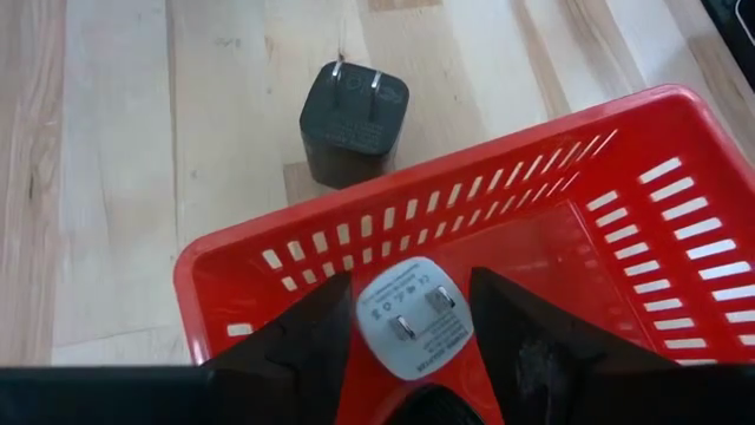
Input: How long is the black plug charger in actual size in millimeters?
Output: around 47 millimeters
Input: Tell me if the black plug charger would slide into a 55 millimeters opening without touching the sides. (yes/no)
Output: Yes.
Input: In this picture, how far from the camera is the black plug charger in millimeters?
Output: Roughly 123 millimeters from the viewpoint.
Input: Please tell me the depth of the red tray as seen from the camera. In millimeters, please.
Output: Depth: 129 millimeters.
